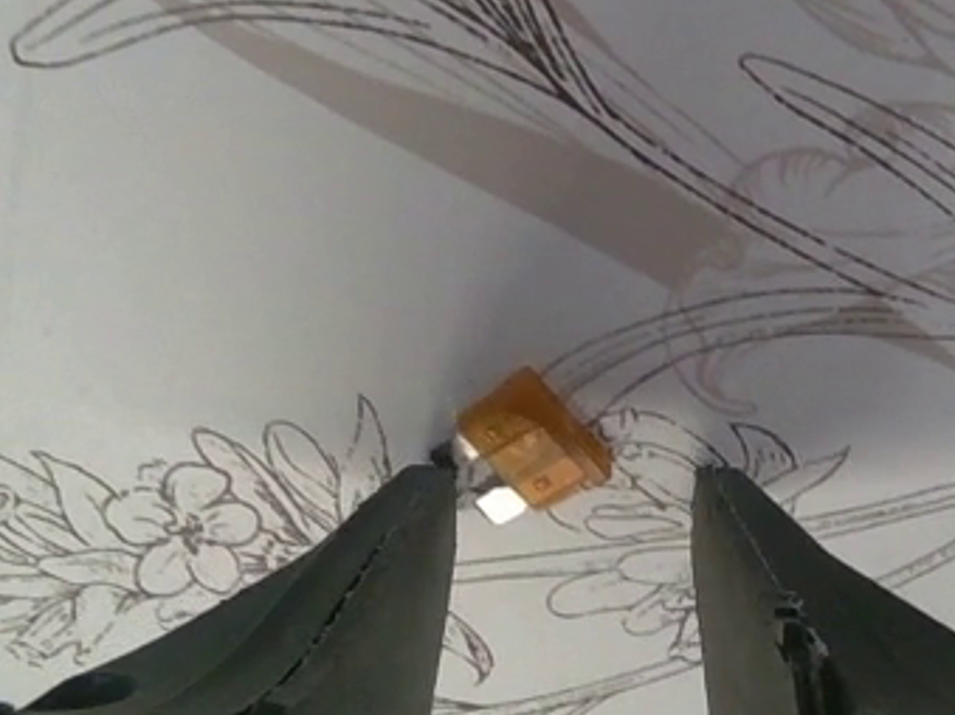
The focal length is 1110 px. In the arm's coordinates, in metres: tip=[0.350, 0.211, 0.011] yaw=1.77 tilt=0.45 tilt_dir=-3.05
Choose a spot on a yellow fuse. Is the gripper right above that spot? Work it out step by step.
Yellow fuse: at (519, 429)
Where the gripper would land: (547, 492)
Gap right in the image ≈ -0.003 m
Gap up in the image ≈ 0.010 m
Image right, in the arm's axes = (cos(yaw), sin(yaw)) = (cos(1.77), sin(1.77)) = (-0.198, 0.980)
Image up, in the arm's axes = (-sin(yaw), cos(yaw)) = (-0.980, -0.198)
Move = gap right · image right + gap up · image up = -0.003 · (-0.198, 0.980) + 0.010 · (-0.980, -0.198) = (-0.009, -0.005) m
New position = tip + move = (0.350, 0.211) + (-0.009, -0.005) = (0.341, 0.206) m
Distance to move = √((-0.009)² + (-0.005)²) = 0.010 m
Lined up (within 0.02 m)? 0.010 < 0.02, so yes
